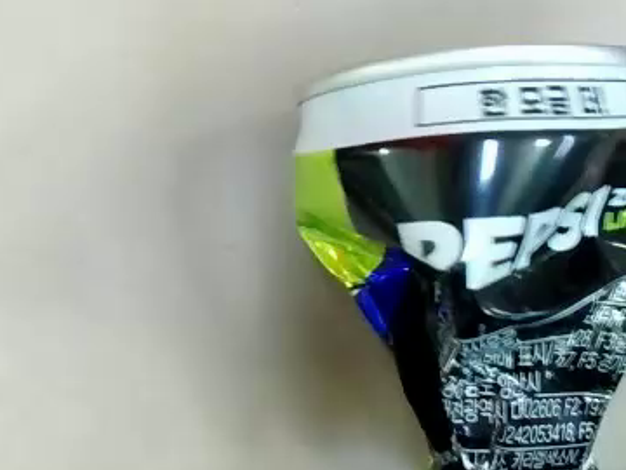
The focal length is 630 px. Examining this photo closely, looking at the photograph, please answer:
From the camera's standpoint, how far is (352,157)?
83 millimetres

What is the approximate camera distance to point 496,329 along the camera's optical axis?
3.17 inches

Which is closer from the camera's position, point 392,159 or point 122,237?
point 392,159

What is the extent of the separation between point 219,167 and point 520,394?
0.248ft

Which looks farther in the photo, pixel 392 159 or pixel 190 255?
pixel 190 255

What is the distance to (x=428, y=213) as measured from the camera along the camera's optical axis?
7.9cm

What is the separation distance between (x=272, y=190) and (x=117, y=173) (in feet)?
0.112

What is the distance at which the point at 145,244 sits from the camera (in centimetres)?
13.6

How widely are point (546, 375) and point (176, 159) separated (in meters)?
0.085

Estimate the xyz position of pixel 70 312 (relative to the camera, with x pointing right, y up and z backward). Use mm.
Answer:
(-59, -17, -144)

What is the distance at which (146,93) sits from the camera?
4.95 inches

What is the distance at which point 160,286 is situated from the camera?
0.454 feet

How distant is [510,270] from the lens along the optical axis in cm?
7.8

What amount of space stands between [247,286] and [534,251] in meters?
0.073

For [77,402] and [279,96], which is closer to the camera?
[279,96]

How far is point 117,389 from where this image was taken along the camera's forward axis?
0.488 ft

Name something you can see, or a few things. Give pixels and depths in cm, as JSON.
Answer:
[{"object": "crushed silver-and-black can", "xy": [506, 401], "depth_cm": 8.3}]

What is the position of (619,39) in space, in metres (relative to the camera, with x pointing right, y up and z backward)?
(0.059, 0.040, -0.110)
